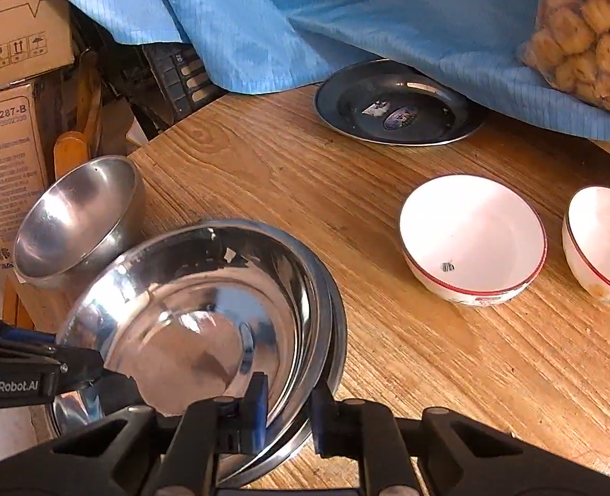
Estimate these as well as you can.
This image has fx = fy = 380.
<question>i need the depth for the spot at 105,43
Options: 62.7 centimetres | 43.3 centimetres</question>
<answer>62.7 centimetres</answer>
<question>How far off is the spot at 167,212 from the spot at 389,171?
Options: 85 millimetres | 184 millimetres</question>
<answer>184 millimetres</answer>
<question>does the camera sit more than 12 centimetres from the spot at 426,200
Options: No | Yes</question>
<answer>Yes</answer>
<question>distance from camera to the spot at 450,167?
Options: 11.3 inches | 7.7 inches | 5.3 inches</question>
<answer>11.3 inches</answer>
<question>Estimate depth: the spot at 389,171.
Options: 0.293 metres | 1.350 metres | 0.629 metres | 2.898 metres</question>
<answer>0.293 metres</answer>
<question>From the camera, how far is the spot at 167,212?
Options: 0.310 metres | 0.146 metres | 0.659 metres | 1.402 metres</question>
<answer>0.310 metres</answer>
